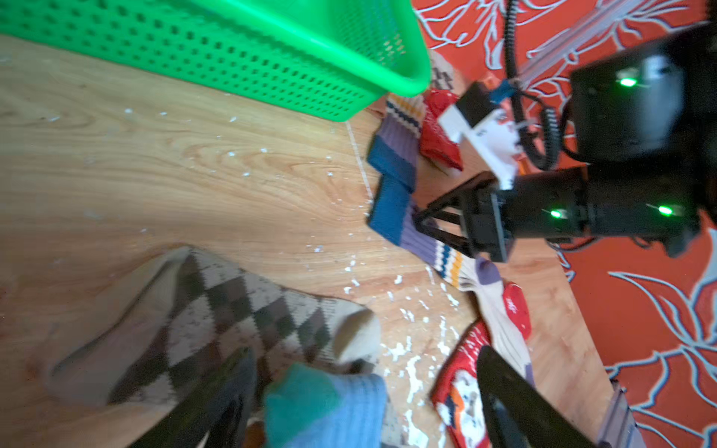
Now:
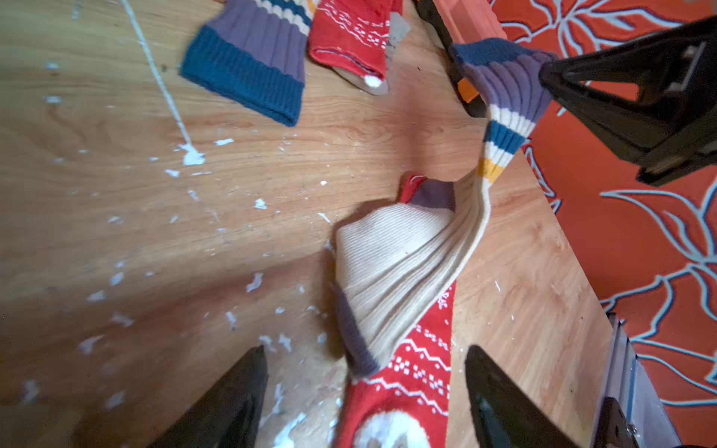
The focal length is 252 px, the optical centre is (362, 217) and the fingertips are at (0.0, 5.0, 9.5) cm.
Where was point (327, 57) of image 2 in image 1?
[431, 154]
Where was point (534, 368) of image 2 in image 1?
[545, 391]
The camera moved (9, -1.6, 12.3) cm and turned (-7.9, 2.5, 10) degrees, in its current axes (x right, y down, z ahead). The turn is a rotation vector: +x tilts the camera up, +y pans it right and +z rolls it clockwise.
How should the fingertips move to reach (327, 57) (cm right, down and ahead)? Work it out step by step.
Match in image 1: (431, 154)
Lens distortion: small
Without the rotation = (431, 154) rotated by (7.9, -2.5, -10) degrees = (407, 106)
Disparity in x = 407 − 327 = 80 px
Pixels from centre = 407 − 362 = 45 px
Depth = (focal length × move right − pixels from centre × move ahead) / disparity = (252 × 9 − 45 × 12.3) / 80 = (2268 − 553.5) / 80 = 1714.5 / 80 = 21.4 cm
Right of the camera ≈ -3.0 cm
Down from the camera ≈ -12.7 cm
From the fingertips = (right, down, depth) − fingertips = (-3.0, -12.7, 21.4) − (0.0, 5.0, 9.5) = (-3.0, -17.7, 11.9) cm
If I closed now, would that point be between the fingertips? no
